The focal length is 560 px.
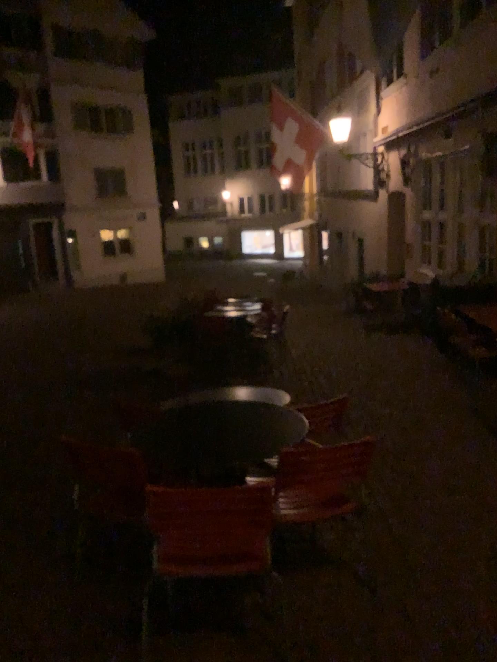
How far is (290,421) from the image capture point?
2553 mm

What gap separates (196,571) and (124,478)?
525 mm

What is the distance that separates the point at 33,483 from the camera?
3.74m

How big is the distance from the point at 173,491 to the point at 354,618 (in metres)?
1.08

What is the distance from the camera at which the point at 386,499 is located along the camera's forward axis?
3.41 meters

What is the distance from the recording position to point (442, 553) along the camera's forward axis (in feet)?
9.17

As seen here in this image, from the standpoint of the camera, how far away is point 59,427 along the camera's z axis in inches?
195

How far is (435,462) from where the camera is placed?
3.90m

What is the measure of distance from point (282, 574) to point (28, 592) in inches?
46.1

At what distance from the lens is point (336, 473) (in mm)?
2398

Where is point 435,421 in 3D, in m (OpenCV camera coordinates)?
(1.59, 0.83, 4.73)

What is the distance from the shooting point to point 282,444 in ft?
7.73

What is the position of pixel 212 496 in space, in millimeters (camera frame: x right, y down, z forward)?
(-118, 581, 1878)

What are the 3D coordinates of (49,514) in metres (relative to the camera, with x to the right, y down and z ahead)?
(-1.17, 1.13, 3.30)

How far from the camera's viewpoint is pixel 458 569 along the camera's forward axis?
2.65 meters
